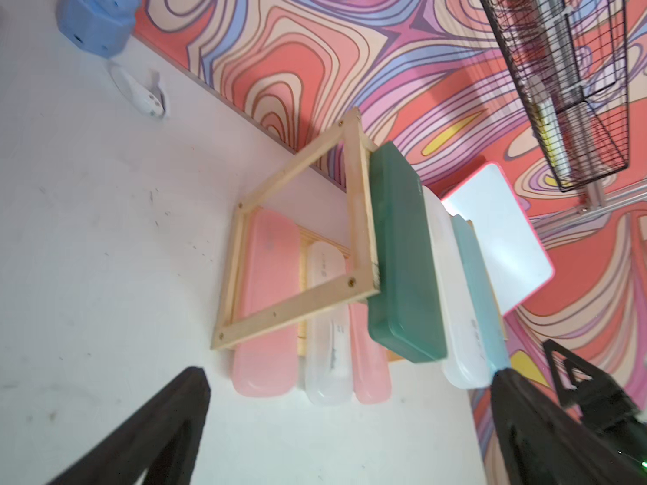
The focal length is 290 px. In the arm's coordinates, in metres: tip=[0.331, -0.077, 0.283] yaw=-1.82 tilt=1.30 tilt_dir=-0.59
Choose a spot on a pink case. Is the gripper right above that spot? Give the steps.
Pink case: at (265, 364)
Going straight down, the gripper lands at: (87, 434)
Gap right in the picture ≈ 0.125 m
Gap up in the picture ≈ 0.066 m
Picture right, in the arm's axes = (cos(yaw), sin(yaw)) = (cos(-1.82), sin(-1.82)) = (-0.247, -0.969)
Picture up, in the arm's axes = (-sin(yaw), cos(yaw)) = (0.969, -0.247)
Move = gap right × picture right + gap up × picture up = 0.125 × (-0.247, -0.969) + 0.066 × (0.969, -0.247) = (0.033, -0.137) m
New position = tip + move = (0.331, -0.077) + (0.033, -0.137) = (0.364, -0.214) m
Length of the move = √(0.033² + (-0.137)²) = 0.141 m
Lined up (within 0.02 m)? 0.141 ≥ 0.02, so no
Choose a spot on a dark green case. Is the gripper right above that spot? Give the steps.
Dark green case: at (404, 312)
Going straight down, the gripper lands at: (87, 434)
Gap right in the picture ≈ 0.091 m
Gap up in the picture ≈ 0.059 m
Picture right, in the arm's axes = (cos(yaw), sin(yaw)) = (cos(-1.82), sin(-1.82)) = (-0.247, -0.969)
Picture up, in the arm's axes = (-sin(yaw), cos(yaw)) = (0.969, -0.247)
Move = gap right × picture right + gap up × picture up = 0.091 × (-0.247, -0.969) + 0.059 × (0.969, -0.247) = (0.035, -0.103) m
New position = tip + move = (0.331, -0.077) + (0.035, -0.103) = (0.366, -0.180) m
Length of the move = √(0.035² + (-0.103)²) = 0.109 m
Lined up (within 0.02 m)? 0.109 ≥ 0.02, so no
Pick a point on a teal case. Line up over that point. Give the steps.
Teal case: at (479, 286)
Going straight down, the gripper lands at: (87, 434)
Gap right in the picture ≈ 0.298 m
Gap up in the picture ≈ 0.157 m
Picture right, in the arm's axes = (cos(yaw), sin(yaw)) = (cos(-1.82), sin(-1.82)) = (-0.247, -0.969)
Picture up, in the arm's axes = (-sin(yaw), cos(yaw)) = (0.969, -0.247)
Move = gap right × picture right + gap up × picture up = 0.298 × (-0.247, -0.969) + 0.157 × (0.969, -0.247) = (0.079, -0.328) m
New position = tip + move = (0.331, -0.077) + (0.079, -0.328) = (0.410, -0.405) m
Length of the move = √(0.079² + (-0.328)²) = 0.337 m
Lined up already (within 0.02 m)? 0.337 ≥ 0.02, so no
